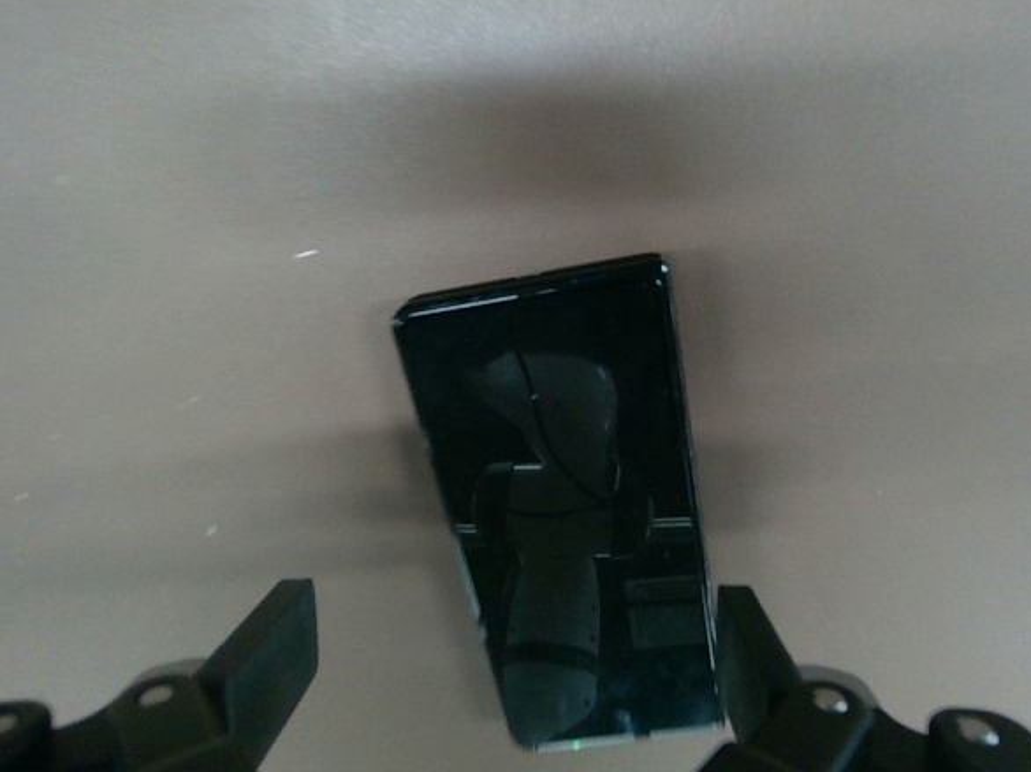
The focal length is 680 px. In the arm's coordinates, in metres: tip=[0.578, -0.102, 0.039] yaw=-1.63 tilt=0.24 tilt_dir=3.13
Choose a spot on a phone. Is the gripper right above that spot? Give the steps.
Phone: at (546, 377)
Spot straight below the gripper: (526, 525)
Gap right in the picture ≈ 0.006 m
Gap up in the picture ≈ 0.045 m
Picture right, in the arm's axes = (cos(yaw), sin(yaw)) = (cos(-1.63), sin(-1.63)) = (-0.059, -0.998)
Picture up, in the arm's axes = (-sin(yaw), cos(yaw)) = (0.998, -0.059)
Move = gap right × picture right + gap up × picture up = 0.006 × (-0.059, -0.998) + 0.045 × (0.998, -0.059) = (0.045, -0.009) m
New position = tip + move = (0.578, -0.102) + (0.045, -0.009) = (0.623, -0.111) m
Length of the move = √(0.045² + (-0.009)²) = 0.046 m
Lined up (within 0.02 m)? 0.046 ≥ 0.02, so no
